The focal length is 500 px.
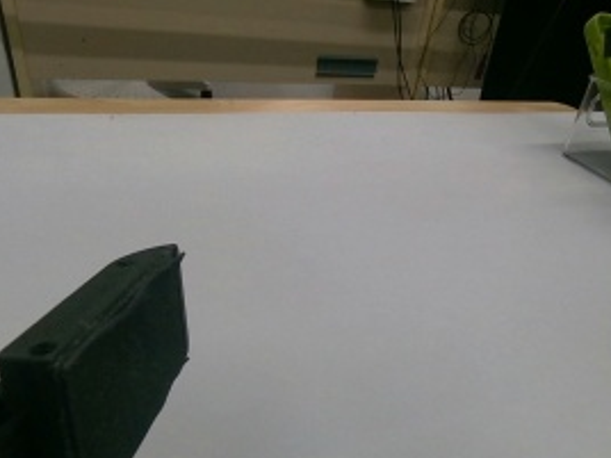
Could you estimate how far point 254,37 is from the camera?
142.9 centimetres

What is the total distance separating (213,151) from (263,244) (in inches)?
4.70

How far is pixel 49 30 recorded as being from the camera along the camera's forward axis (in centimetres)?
126.2

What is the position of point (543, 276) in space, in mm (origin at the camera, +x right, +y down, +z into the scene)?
(133, 27, 265)

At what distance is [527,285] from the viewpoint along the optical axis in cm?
25.6

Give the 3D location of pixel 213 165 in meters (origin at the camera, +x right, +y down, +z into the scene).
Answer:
(-0.060, -0.042, 0.334)

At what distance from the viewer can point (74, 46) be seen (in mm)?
1300

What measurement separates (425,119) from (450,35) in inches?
52.41

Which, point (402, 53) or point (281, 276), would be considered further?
point (402, 53)

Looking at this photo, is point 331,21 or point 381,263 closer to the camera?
point 381,263

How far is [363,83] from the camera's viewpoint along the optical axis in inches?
63.88

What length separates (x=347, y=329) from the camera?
21.3 centimetres

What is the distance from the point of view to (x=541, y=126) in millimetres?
515

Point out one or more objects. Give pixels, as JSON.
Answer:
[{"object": "clear stand", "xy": [596, 112]}]

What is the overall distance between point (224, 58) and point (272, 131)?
3.713 ft

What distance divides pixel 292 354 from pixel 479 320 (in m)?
0.093

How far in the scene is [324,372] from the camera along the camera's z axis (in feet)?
0.625

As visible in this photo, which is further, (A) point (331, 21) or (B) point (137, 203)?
(A) point (331, 21)
